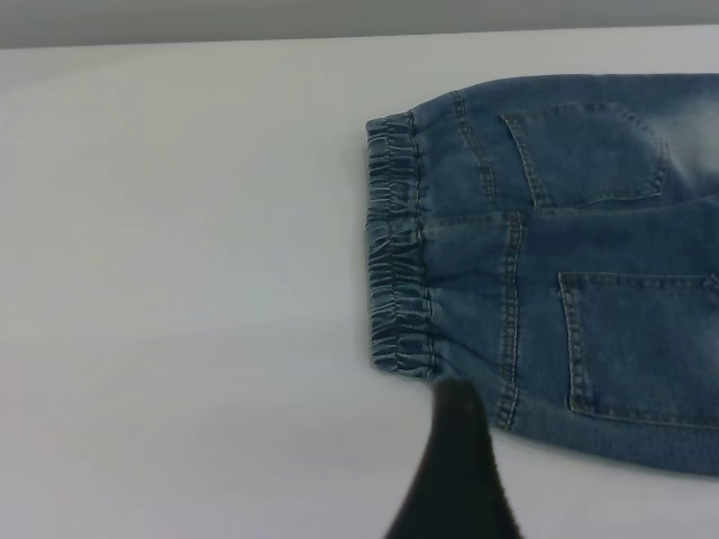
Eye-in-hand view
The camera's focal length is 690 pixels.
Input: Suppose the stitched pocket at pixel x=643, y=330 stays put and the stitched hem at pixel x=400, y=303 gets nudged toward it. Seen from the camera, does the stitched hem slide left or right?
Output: right
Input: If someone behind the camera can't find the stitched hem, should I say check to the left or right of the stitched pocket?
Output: left
